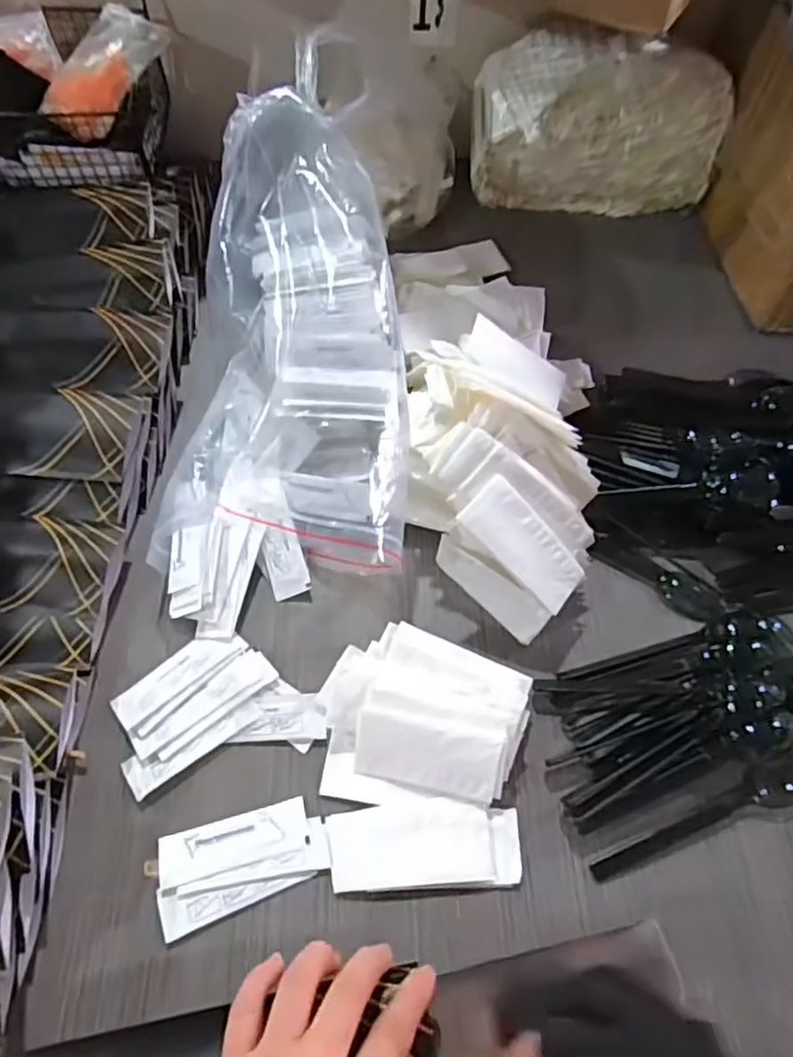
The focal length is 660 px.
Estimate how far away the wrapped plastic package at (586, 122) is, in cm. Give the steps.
Edges: (471, 119), (732, 119)
Real size ~ 27.9 cm
Size in pixels = 732 - 471 = 261 px
Distance from the camera = focal length * real size / size in pixels = 660 * 27.9 / 261 = 70.6 cm
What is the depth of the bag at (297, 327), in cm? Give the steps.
Edges: (279, 88), (337, 563)
Real size ~ 35.9 cm
Size in pixels = sqrt((337 - 279)**2 + (563 - 88)**2) = 479 px
Distance from the camera = focal length * real size / size in pixels = 660 * 35.9 / 479 = 49.5 cm
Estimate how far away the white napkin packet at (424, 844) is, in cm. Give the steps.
Edges: (328, 852), (519, 843)
Real size ~ 12.1 cm
Size in pixels = sqrt((519 - 328)**2 + (852 - 843)**2) = 191 px
Distance from the camera = focal length * real size / size in pixels = 660 * 12.1 / 191 = 41.8 cm
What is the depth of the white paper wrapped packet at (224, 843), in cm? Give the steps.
Edges: (157, 866), (307, 822)
Real size ~ 9.8 cm
Size in pixels = sqrt((307 - 157)**2 + (866 - 822)**2) = 156 px
Distance from the camera = focal length * real size / size in pixels = 660 * 9.8 / 156 = 41.5 cm
